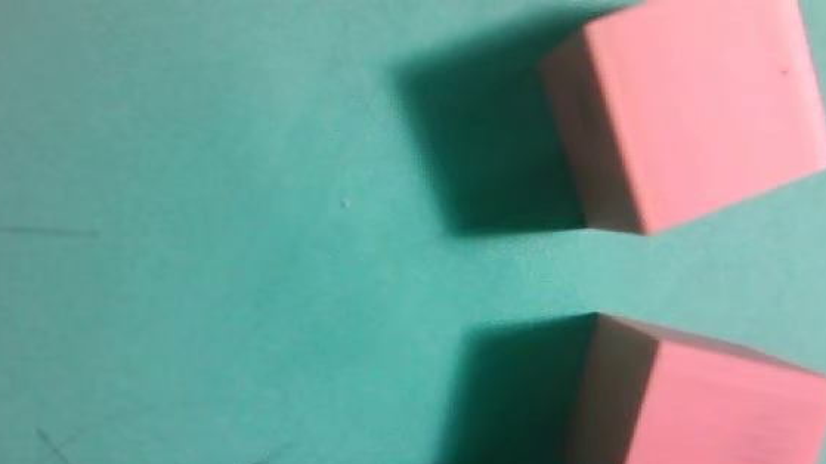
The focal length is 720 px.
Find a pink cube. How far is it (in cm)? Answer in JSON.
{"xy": [686, 102], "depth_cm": 10.2}
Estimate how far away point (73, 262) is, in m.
0.124
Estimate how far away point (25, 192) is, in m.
0.122
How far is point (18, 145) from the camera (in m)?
0.120
